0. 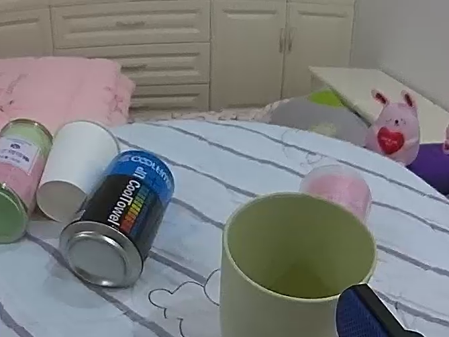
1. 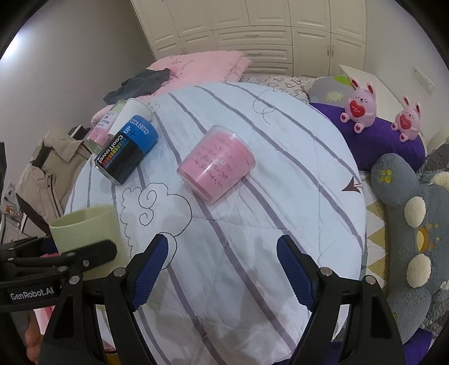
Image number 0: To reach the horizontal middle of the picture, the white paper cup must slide right.
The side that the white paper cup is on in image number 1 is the left.
